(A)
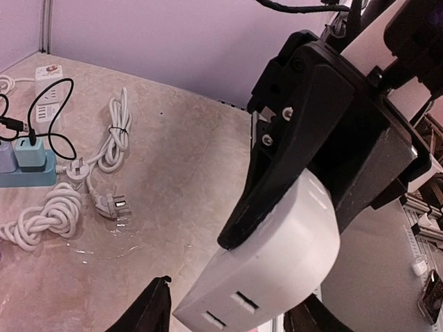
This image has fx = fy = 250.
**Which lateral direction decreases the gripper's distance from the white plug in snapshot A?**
left

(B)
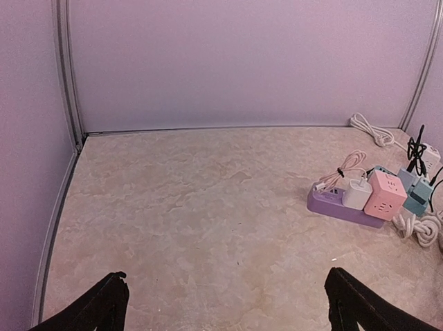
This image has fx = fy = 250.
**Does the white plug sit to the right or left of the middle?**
right

